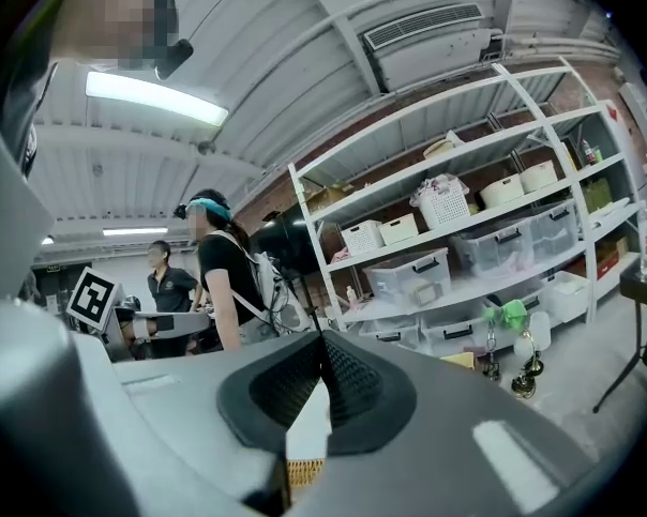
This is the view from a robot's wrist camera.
Operator: Give the 3D distance separating point (433, 272) and point (281, 223). [m] Digits only.
Robot: 1.40
Operator: Compute the depth of point (241, 146) in camera coordinates. [m] Digits only.
Robot: 1.72
Operator: Give me the range from the camera to point (433, 272). [m] Digits only.
Robot: 0.85
Operator: How far back from the lens is point (371, 180) in m? Digits only.
Robot: 1.55
Operator: is point (247, 218) behind point (281, 223) depth-wise
(Y/N)
Robot: Y.
Operator: How far is point (334, 324) from where the picture was taken in m? Digits only.
Robot: 1.70
Operator: What is the true 3D distance from point (247, 218) to point (320, 106) in m? Digits only.
Robot: 2.03
